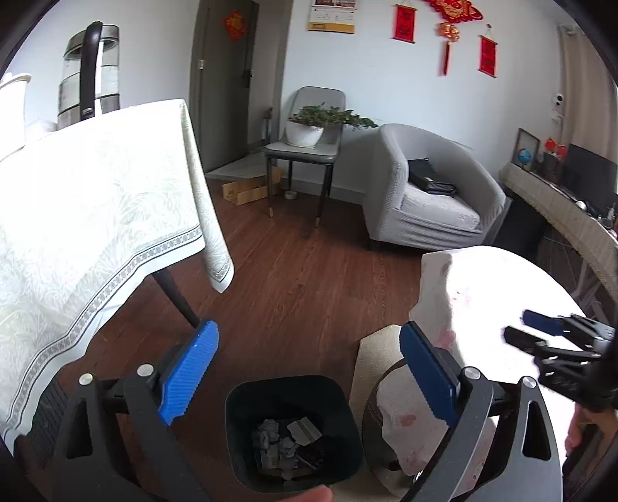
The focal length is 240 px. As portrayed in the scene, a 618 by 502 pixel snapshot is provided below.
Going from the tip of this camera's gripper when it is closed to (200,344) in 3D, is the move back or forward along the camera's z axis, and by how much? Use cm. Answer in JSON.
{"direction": "back", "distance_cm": 3.8}

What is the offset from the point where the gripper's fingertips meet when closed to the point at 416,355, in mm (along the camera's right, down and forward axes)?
(47, 8, -42)

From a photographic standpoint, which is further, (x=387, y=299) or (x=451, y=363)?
(x=387, y=299)

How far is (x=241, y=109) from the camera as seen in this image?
221.0 centimetres

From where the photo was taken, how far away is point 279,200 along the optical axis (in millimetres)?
1659

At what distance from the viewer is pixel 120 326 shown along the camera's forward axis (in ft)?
2.269

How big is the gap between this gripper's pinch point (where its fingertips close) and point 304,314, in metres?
0.772

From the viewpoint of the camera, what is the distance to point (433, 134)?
4.141ft

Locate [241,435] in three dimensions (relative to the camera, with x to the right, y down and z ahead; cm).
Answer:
(-14.3, 39.3, 39.7)

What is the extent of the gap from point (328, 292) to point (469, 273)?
702mm

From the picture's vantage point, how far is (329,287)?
1.012 meters

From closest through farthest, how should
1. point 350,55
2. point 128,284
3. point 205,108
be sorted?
1. point 128,284
2. point 350,55
3. point 205,108

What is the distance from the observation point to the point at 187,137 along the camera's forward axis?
0.337 m

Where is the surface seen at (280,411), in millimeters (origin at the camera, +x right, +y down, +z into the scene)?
(-69, 402, 515)

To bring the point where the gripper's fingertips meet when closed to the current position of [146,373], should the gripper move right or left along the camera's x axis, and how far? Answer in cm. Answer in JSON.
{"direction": "left", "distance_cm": 5.7}

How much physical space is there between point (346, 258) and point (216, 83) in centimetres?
203.2

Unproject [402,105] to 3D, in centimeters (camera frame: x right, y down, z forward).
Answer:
(63.2, -99.7, 124.7)

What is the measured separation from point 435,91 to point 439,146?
1.311ft

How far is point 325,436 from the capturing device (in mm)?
490

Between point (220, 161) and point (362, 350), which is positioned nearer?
point (362, 350)

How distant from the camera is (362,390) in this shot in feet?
2.088

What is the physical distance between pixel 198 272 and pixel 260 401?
0.721 metres

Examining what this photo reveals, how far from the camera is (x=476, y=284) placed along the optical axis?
0.297m

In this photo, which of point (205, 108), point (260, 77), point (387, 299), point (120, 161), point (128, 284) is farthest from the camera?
point (260, 77)

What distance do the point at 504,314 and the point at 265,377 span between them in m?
0.652

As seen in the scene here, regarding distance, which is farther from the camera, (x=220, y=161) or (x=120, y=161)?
(x=220, y=161)

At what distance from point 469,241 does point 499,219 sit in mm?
527
